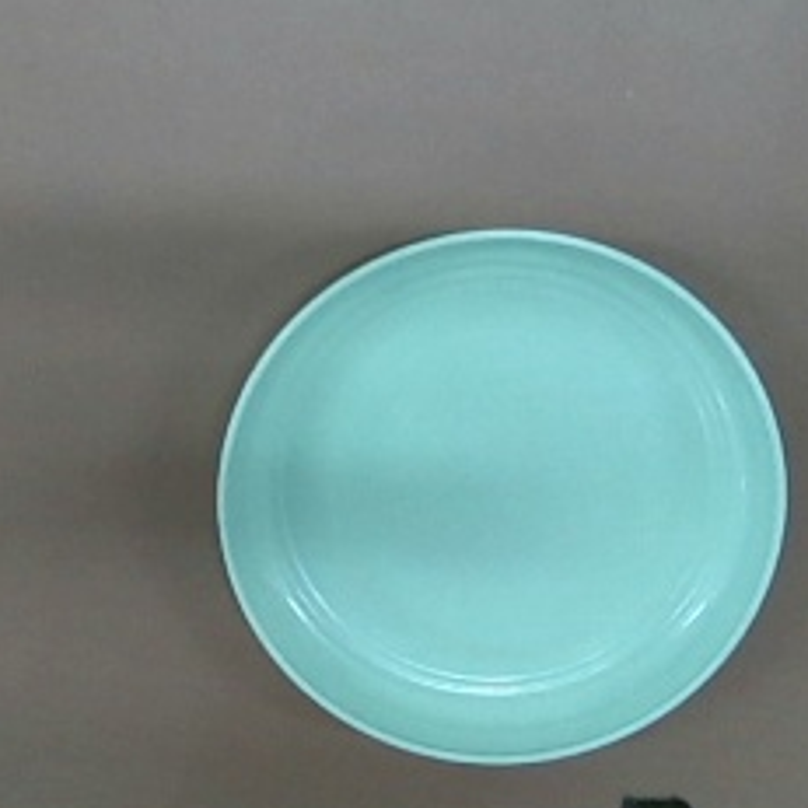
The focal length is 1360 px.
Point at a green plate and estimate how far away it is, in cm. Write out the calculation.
Position in the image: (501, 466)
Edges: (222, 496), (785, 496)
Size in the image = 785 - 222 = 563 px
Real size ~ 19.6 cm
Depth = focal length * real size / size in the image = 1360 * 19.6 / 563 = 47.3 cm
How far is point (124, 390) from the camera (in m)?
0.497
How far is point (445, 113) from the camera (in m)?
0.470
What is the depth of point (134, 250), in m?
0.485
